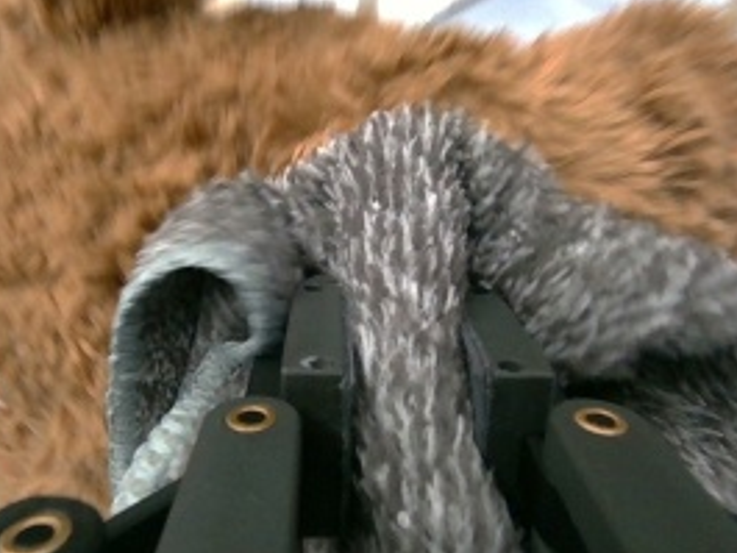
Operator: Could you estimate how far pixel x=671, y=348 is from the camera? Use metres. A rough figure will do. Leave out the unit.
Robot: 0.09
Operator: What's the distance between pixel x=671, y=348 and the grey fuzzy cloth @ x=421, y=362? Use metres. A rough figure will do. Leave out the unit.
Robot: 0.04
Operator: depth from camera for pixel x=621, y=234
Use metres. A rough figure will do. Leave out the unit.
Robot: 0.10
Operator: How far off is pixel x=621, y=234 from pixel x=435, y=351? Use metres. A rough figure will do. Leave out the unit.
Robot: 0.04
